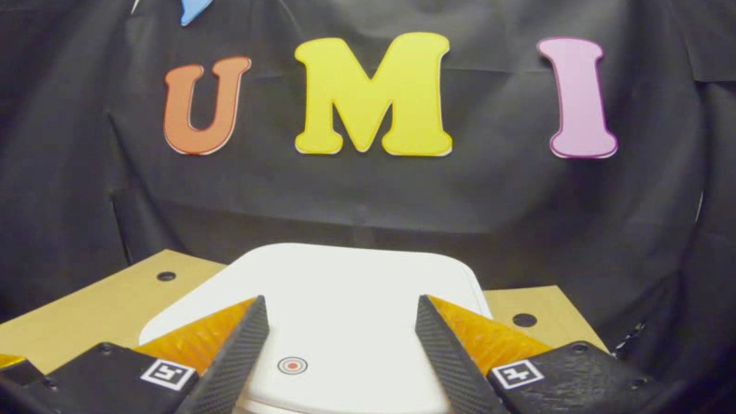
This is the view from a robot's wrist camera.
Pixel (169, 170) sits 73.2 cm from the camera.
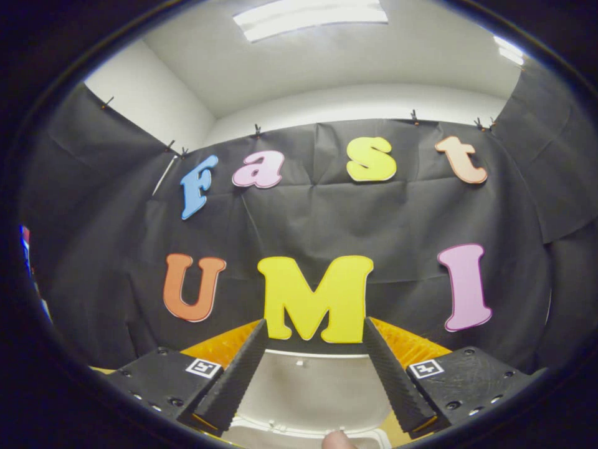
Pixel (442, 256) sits 45.5 cm from the camera.
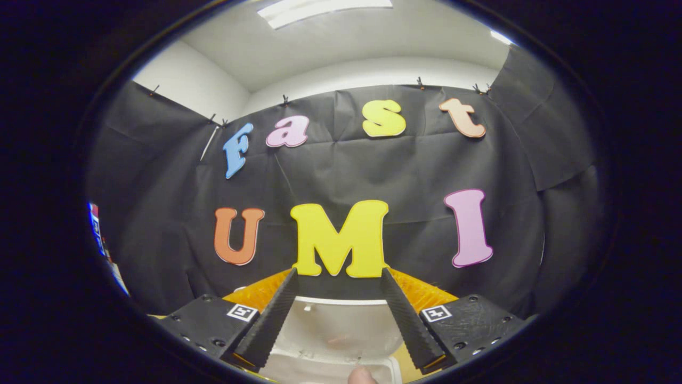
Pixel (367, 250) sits 52.4 cm from the camera.
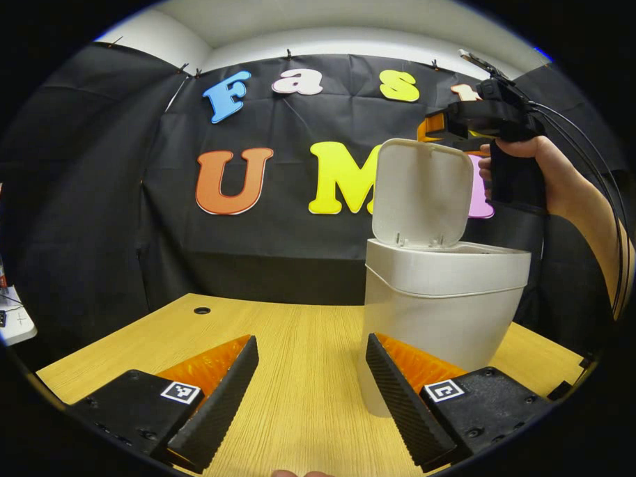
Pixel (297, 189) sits 69.5 cm from the camera.
